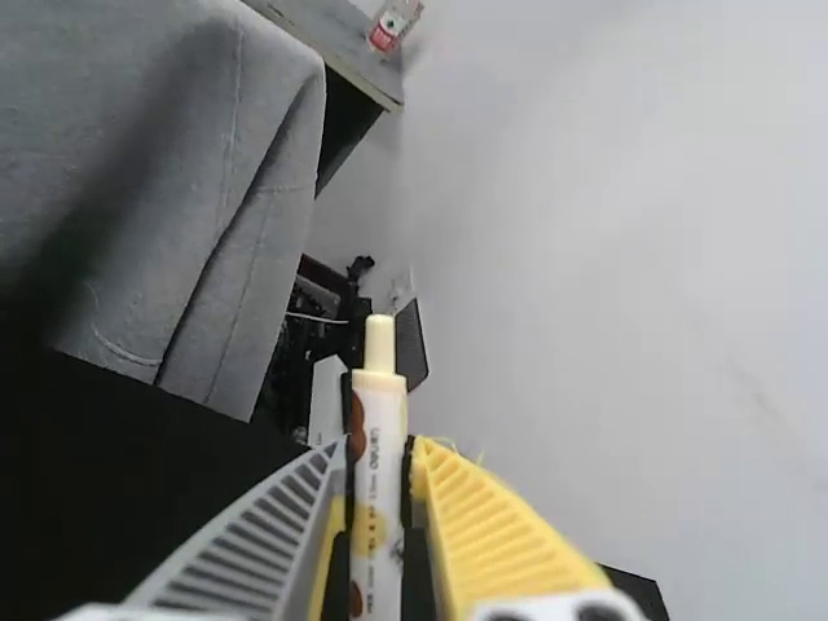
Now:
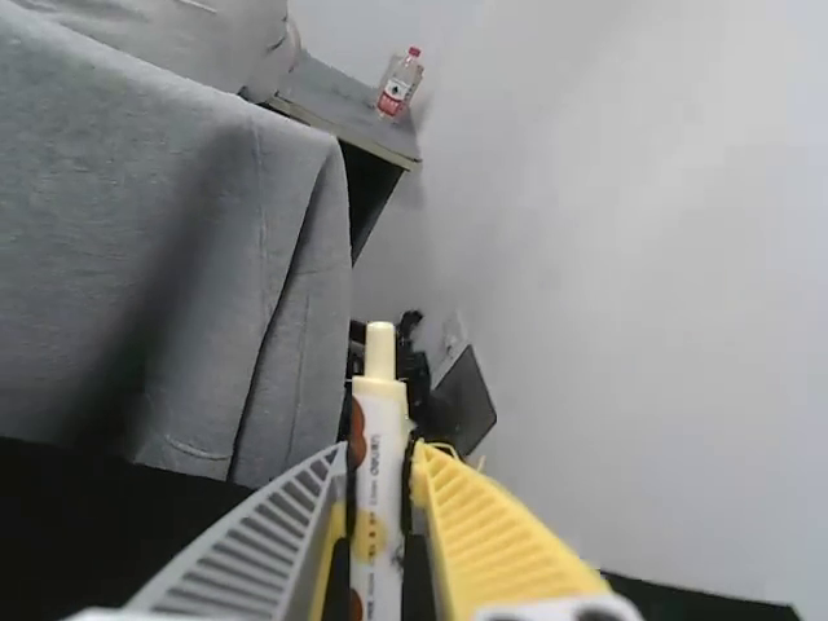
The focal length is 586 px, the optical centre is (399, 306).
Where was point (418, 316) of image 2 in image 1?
[370, 261]
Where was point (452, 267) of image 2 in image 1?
[413, 220]
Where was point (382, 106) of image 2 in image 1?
[374, 39]
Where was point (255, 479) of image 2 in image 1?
[182, 391]
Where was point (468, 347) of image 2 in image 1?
[414, 300]
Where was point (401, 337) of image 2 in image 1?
[351, 280]
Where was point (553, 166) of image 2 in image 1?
[531, 138]
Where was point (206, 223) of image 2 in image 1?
[170, 119]
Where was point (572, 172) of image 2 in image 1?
[548, 149]
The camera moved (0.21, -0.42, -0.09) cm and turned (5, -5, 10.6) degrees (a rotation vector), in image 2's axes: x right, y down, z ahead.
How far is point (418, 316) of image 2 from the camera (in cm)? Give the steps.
Same point in image 1: (370, 261)
Lens distortion: small
Without the rotation = (370, 261) rotated by (-5, 5, -10.6) degrees = (418, 313)
Parallax in y = 313 − 316 = -3 px, too small to triangulate
Estimated depth ≈ 183.5 cm
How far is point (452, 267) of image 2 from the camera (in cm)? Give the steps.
Same point in image 1: (413, 220)
Lens distortion: small
Without the rotation = (413, 220) rotated by (-5, 5, -10.6) degrees = (452, 265)
Parallax in y = 265 − 267 = -2 px, too small to triangulate
Estimated depth ≈ 174.8 cm
